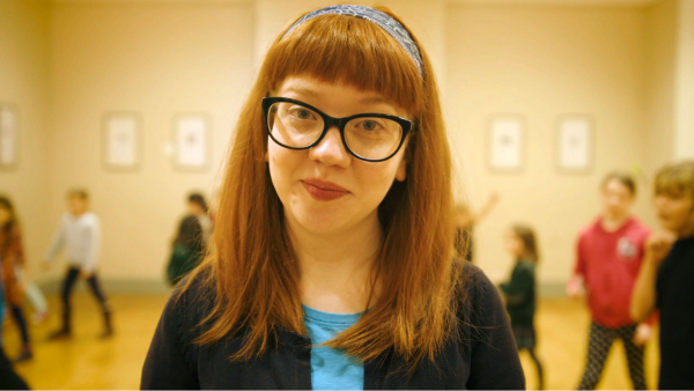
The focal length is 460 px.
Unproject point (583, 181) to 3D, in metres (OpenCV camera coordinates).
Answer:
(2.96, -0.18, 5.74)

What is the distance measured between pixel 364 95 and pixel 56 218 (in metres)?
6.36

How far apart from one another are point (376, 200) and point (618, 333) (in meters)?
2.42

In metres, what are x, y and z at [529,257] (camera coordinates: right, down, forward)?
(1.19, 0.41, 3.01)

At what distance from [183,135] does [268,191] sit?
17.2 feet

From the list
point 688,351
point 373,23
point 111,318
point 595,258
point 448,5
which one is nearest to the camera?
point 373,23

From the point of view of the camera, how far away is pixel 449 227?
1003 millimetres

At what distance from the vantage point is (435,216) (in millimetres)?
975

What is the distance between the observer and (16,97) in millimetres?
5277

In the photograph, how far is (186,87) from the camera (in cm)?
578

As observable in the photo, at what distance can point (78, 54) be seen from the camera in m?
5.85

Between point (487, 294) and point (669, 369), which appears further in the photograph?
point (669, 369)

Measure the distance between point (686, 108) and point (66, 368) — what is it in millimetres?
6266

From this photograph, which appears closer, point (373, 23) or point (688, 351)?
point (373, 23)

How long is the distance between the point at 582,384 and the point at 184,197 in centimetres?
479

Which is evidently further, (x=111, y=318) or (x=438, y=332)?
(x=111, y=318)

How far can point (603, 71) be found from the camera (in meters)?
5.72

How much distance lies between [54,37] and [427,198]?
656 cm

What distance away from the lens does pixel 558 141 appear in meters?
5.74

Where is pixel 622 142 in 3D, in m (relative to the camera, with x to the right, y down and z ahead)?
(3.46, -0.66, 5.75)

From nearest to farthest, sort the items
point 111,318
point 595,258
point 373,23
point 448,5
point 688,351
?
1. point 373,23
2. point 688,351
3. point 595,258
4. point 111,318
5. point 448,5

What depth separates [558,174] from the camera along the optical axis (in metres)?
5.74

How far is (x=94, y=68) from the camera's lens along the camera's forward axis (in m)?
5.84
